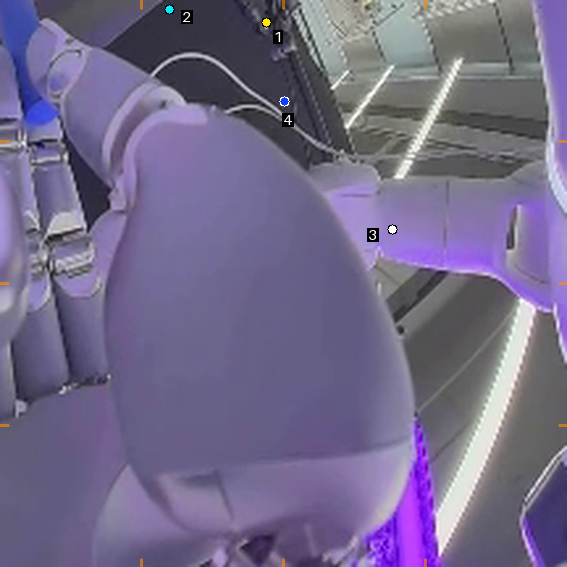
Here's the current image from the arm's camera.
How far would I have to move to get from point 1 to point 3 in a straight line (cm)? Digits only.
41.9
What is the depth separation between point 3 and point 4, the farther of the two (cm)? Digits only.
21.0
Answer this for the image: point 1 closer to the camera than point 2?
no
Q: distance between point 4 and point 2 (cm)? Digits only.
27.2
